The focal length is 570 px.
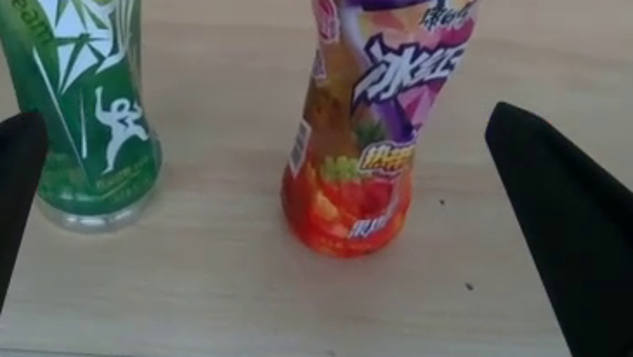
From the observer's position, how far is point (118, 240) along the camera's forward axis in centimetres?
29.0

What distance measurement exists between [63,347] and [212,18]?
0.282 m

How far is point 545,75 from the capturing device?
438mm

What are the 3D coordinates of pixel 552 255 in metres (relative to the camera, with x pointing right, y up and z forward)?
(0.040, -0.013, 0.107)

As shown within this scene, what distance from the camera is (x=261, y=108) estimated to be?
376mm

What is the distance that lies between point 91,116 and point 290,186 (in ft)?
0.337

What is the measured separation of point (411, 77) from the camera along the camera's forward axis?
0.209 m

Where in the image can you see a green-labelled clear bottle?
(56,44)

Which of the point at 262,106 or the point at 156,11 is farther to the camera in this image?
the point at 156,11

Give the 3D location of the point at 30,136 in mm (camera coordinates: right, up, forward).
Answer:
(-57, 8, 106)

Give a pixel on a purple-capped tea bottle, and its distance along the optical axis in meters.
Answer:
(398,52), 0.198 meters

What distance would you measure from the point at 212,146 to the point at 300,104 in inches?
2.79

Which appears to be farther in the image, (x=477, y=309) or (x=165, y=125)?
(x=165, y=125)

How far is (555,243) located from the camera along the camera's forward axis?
0.106 m

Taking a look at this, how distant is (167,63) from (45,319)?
20.6 cm

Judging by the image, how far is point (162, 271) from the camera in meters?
0.283

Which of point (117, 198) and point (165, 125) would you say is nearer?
point (117, 198)

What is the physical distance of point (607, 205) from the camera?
9.8 centimetres

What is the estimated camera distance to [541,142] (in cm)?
11.3
